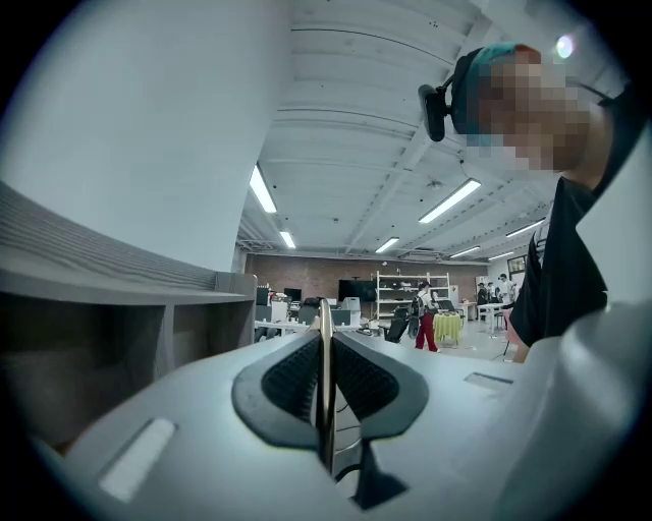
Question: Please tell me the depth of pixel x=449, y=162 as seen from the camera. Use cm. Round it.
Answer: The camera is 151cm from pixel x=449, y=162.

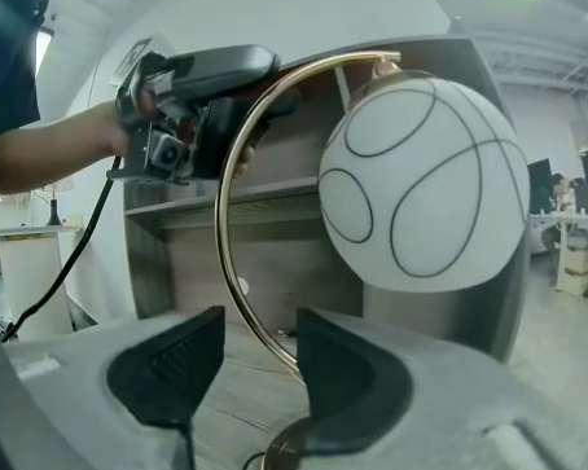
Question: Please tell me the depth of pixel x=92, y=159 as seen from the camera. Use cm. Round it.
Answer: The camera is 14cm from pixel x=92, y=159.

